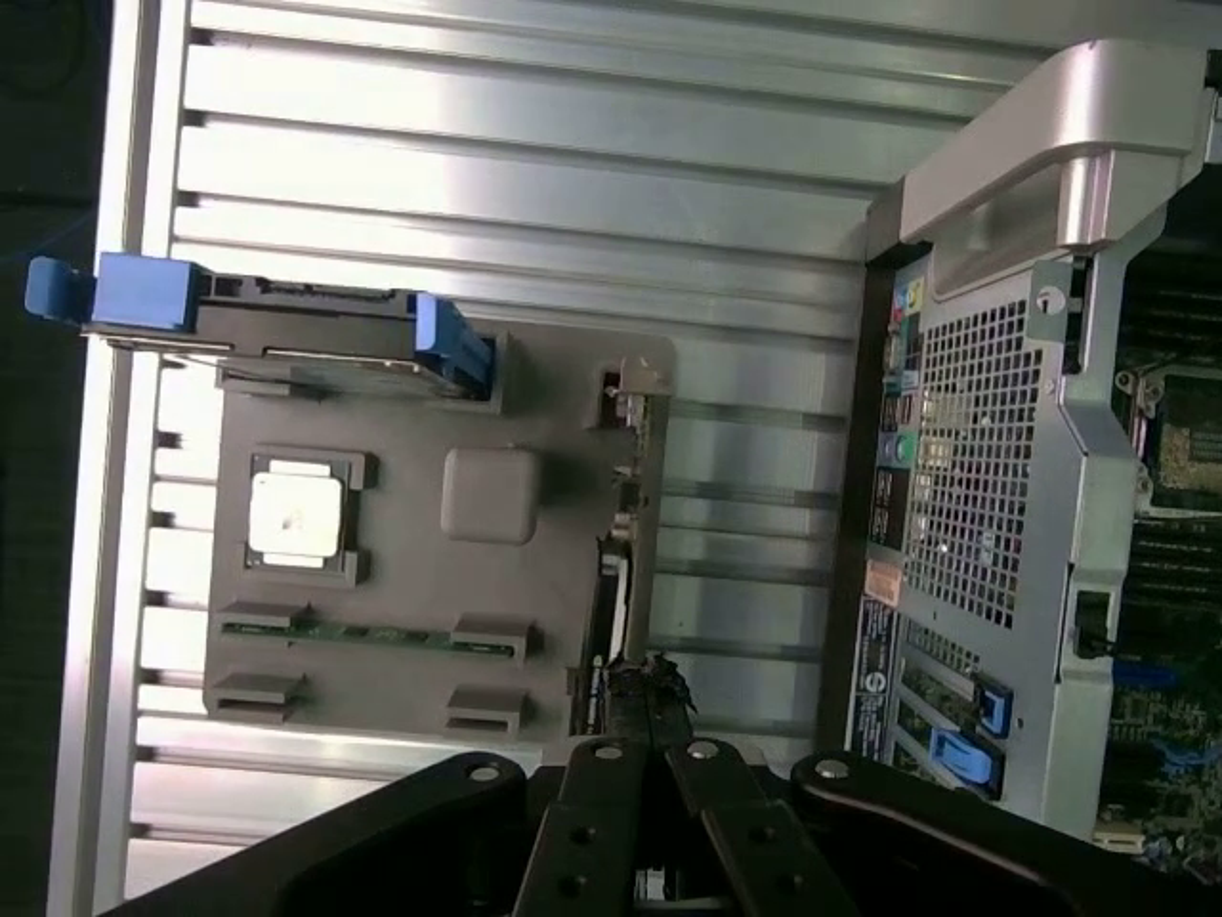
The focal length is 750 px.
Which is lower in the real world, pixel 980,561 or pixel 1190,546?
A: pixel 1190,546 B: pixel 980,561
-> A
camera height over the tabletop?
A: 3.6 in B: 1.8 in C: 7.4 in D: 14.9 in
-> D
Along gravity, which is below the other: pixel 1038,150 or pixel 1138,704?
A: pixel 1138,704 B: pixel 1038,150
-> A
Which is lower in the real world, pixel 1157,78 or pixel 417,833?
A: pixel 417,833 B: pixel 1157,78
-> B
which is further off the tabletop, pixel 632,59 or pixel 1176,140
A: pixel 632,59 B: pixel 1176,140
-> B
